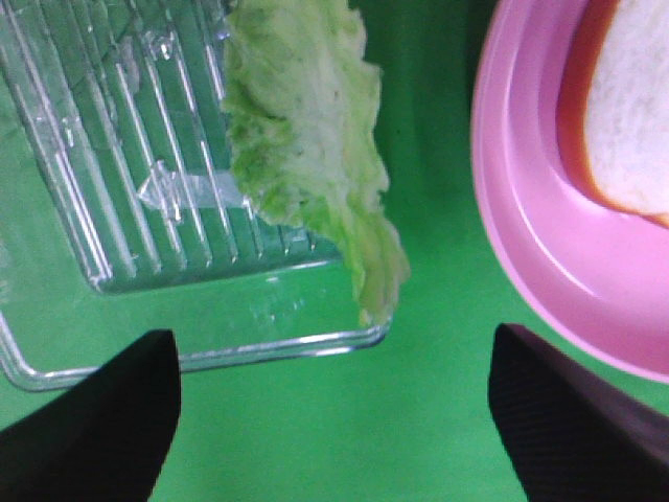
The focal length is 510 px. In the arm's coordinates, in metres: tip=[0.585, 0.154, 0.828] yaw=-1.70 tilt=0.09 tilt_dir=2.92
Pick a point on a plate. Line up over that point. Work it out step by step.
Plate: pixel (589, 264)
Going straight down, the gripper lands at: (331, 215)
Offset right in the picture: about 0.098 m
Offset up in the picture: about -0.015 m
Picture right, in the arm's axes = (cos(yaw), sin(yaw)) = (cos(-1.70), sin(-1.70)) = (-0.129, -0.992)
Picture up, in the arm's axes = (-sin(yaw), cos(yaw)) = (0.992, -0.129)
Move = offset right * picture right + offset up * picture up = 0.098 * (-0.129, -0.992) + (-0.015) * (0.992, -0.129) = (-0.028, -0.095) m
New position = tip + move = (0.585, 0.154) + (-0.028, -0.095) = (0.557, 0.059) m
Distance to move = sqrt((-0.028)^2 + (-0.095)^2) = 0.099 m
Lined up already (within 0.02 m)? 0.099 >= 0.02, so no
